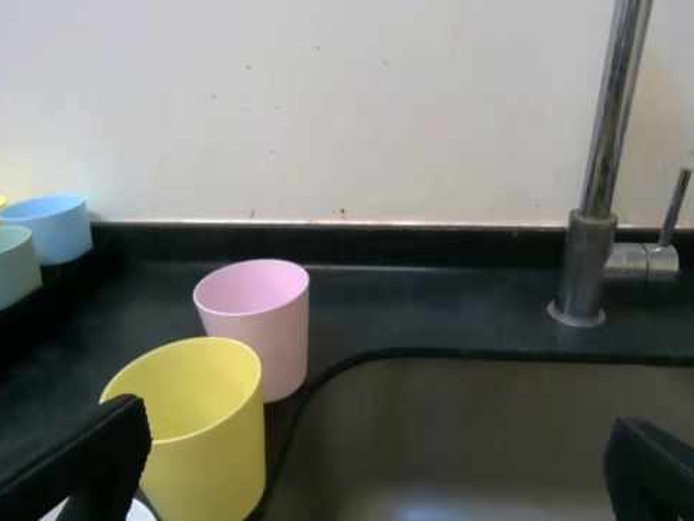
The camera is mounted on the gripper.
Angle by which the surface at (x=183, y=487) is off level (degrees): 88
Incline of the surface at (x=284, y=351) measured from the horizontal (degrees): 83
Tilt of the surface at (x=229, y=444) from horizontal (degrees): 87
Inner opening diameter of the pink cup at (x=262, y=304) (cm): 6.6
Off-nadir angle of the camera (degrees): 63
